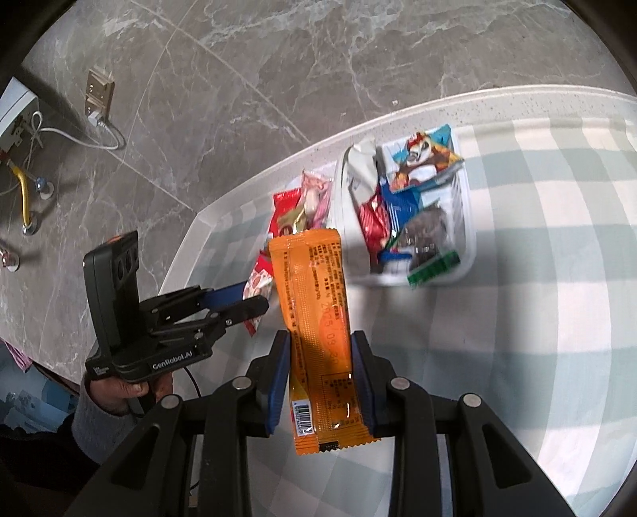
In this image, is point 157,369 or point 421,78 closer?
point 157,369

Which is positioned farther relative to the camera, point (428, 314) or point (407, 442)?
point (428, 314)

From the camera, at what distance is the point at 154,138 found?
1.227ft

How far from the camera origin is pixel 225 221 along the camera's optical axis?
0.590 m

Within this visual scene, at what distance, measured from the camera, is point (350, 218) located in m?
0.215

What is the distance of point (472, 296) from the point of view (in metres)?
0.165

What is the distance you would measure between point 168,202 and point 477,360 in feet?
2.479

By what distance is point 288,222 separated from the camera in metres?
0.273

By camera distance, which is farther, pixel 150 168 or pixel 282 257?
pixel 150 168

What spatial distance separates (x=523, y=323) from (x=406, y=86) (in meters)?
0.276

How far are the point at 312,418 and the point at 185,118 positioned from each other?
0.478m

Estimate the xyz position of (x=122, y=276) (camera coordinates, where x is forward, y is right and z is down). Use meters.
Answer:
(0.145, -0.156, 0.001)

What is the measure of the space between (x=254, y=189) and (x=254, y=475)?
48.7 cm

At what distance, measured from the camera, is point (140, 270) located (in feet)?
1.720

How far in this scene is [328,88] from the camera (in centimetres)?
24.3

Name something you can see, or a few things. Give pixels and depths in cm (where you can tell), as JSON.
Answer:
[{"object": "long orange foil packet", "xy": [315, 318], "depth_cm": 11.7}, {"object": "green-checked tablecloth", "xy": [538, 278]}]

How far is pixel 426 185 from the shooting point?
206 mm

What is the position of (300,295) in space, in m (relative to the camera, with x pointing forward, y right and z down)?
(0.118, -0.009, 0.010)
